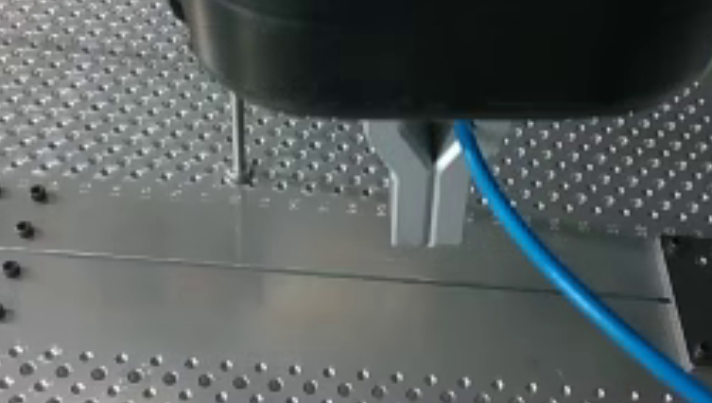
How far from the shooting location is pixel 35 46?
2.168 ft

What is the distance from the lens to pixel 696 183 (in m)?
0.627

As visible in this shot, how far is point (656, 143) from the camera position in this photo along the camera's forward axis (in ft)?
2.131

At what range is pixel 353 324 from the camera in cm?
52.8

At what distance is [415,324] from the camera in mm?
532

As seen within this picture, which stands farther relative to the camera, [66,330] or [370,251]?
[370,251]

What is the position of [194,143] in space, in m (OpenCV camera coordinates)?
(-0.115, -0.041, 0.611)

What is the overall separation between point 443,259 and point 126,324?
0.203 metres

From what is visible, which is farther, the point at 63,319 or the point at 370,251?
the point at 370,251

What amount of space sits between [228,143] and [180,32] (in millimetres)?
127

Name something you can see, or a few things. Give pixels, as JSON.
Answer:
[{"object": "blue cable", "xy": [602, 319]}]

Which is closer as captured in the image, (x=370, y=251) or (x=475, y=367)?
(x=475, y=367)

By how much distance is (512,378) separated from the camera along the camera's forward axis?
51.4 centimetres

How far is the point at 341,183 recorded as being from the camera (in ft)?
1.967

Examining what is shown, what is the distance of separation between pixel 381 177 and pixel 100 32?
25.8 centimetres

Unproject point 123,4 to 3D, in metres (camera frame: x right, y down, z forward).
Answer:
(-0.190, -0.161, 0.700)

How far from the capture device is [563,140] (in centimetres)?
64.4

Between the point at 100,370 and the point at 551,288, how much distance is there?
0.924 ft
